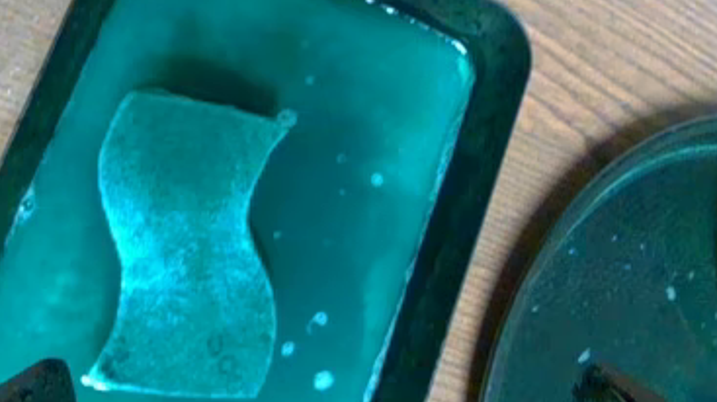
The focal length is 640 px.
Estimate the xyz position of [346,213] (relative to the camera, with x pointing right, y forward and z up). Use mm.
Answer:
(-6, 296, -6)

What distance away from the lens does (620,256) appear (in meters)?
0.349

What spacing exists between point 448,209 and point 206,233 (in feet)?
0.385

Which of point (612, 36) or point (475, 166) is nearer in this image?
point (475, 166)

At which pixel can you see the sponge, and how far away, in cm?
(184, 270), 24.5 cm

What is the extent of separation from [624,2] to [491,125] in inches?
5.15

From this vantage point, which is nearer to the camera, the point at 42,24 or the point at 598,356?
the point at 42,24

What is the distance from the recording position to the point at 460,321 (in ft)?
1.044

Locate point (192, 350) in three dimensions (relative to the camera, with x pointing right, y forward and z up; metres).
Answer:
(-0.064, 0.245, -0.058)

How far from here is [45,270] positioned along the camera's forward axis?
249 millimetres

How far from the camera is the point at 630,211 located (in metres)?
0.351

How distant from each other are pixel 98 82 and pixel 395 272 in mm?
158

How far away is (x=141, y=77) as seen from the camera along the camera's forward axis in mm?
264

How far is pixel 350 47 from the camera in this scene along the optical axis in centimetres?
29.7

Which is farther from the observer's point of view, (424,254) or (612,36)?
(612,36)

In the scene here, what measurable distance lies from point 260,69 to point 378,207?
0.084 metres

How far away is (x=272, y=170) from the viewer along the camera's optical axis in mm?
284

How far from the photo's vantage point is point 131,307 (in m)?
0.241
